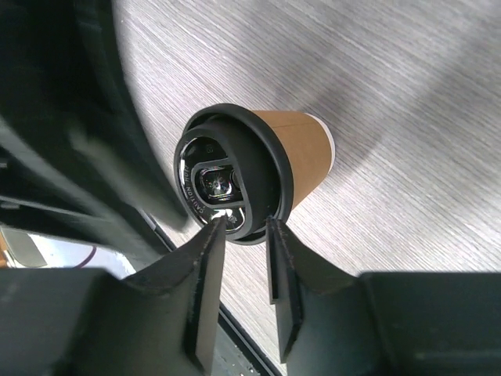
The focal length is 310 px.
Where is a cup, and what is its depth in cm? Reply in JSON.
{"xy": [247, 164], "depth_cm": 15.8}
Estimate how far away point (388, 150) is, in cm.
21.4
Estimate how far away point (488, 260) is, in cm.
19.5
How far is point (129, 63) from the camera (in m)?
0.37
